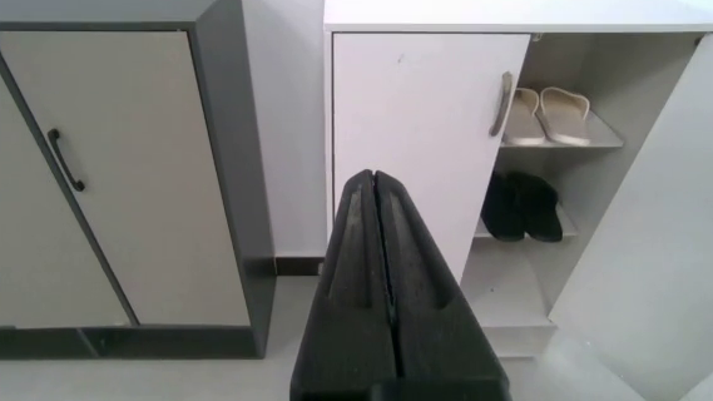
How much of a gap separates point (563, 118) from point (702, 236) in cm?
30.4

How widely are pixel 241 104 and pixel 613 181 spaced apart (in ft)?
2.464

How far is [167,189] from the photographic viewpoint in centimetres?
72.6

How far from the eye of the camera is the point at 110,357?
1073 mm

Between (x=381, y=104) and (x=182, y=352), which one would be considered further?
(x=182, y=352)

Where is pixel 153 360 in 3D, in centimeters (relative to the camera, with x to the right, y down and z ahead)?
(-54.5, 42.8, 108.1)

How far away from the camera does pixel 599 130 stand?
32.57 inches

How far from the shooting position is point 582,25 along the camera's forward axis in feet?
1.906

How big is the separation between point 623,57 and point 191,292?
100.5cm

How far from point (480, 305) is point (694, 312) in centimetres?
44.0

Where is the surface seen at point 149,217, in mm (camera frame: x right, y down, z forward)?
(-392, 32, 765)

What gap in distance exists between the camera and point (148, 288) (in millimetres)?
897

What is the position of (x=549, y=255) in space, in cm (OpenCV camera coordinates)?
(49.1, 14.0, 107.5)

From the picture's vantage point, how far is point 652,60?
0.724 metres

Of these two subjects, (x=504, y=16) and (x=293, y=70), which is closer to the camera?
(x=504, y=16)

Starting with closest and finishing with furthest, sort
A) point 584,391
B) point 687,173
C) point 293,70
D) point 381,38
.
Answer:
point 381,38 → point 687,173 → point 293,70 → point 584,391

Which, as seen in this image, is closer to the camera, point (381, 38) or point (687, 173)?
point (381, 38)

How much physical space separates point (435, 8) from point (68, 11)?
0.542 meters

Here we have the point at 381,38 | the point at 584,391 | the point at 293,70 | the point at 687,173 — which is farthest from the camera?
the point at 584,391

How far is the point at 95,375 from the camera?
1.045 meters

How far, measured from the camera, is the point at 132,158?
68.2 centimetres

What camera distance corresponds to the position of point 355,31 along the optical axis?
566 millimetres

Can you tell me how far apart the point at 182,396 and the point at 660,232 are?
1112mm
